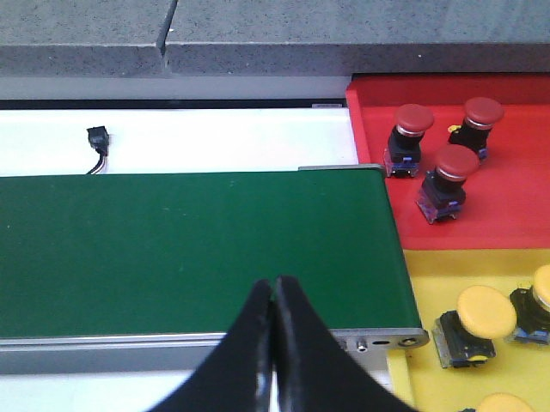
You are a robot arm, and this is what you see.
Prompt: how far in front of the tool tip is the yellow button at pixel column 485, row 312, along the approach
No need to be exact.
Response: Something like 14 cm.

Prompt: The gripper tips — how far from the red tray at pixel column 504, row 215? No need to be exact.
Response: approx 39 cm

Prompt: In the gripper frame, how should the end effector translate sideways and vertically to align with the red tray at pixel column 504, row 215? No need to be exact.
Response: The alignment correction needed for the red tray at pixel column 504, row 215 in gripper coordinates is 23 cm to the right and 10 cm down.

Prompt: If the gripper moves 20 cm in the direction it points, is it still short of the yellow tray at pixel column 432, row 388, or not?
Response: Nope

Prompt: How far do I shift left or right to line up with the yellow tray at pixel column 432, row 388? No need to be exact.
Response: 12 cm to the right, approximately.

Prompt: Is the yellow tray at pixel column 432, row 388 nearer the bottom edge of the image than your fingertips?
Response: Yep.

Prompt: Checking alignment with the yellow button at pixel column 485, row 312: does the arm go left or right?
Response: Hmm, right.

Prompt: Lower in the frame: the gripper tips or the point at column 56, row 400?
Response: In the frame, the point at column 56, row 400 appears lower than the gripper tips.

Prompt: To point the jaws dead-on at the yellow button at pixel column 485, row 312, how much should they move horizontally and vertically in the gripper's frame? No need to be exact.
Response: It's 14 cm to the right and 10 cm down.

